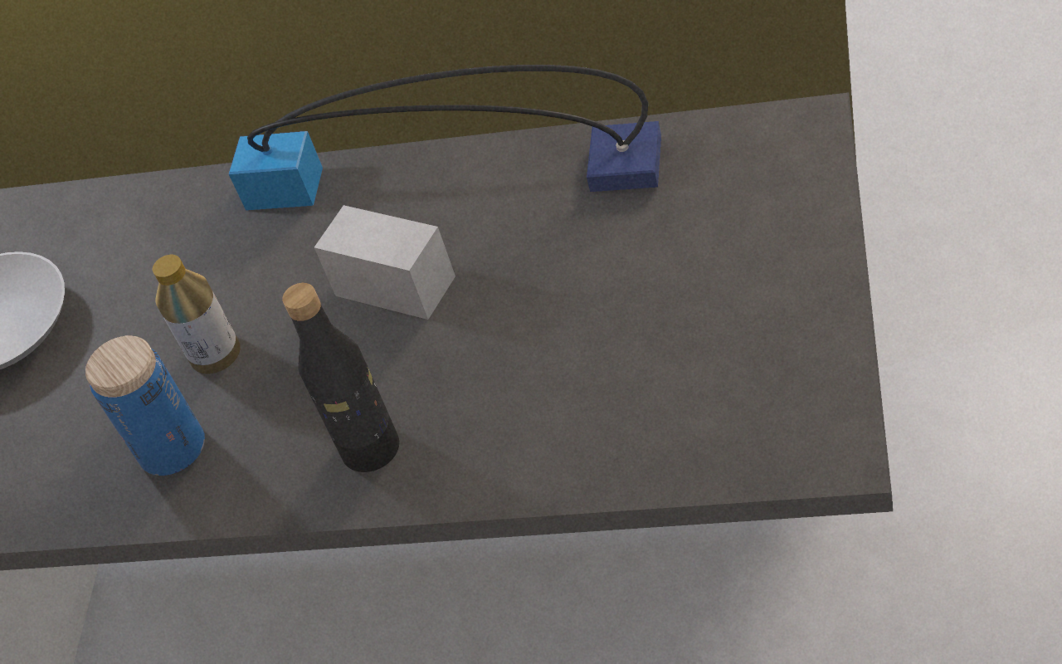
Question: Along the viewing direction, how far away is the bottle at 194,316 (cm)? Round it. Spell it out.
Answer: One hundred sixty-five centimetres

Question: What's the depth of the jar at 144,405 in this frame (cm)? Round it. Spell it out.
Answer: One hundred fifty-five centimetres

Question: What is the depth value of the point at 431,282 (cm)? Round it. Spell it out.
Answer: One hundred sixty-nine centimetres

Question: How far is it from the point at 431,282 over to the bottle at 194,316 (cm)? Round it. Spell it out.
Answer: Twenty-four centimetres

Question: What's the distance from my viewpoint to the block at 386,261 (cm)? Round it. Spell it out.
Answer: One hundred sixty-six centimetres

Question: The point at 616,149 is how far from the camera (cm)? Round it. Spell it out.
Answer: One hundred seventy-seven centimetres

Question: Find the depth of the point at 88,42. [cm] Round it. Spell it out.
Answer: Two hundred fifteen centimetres

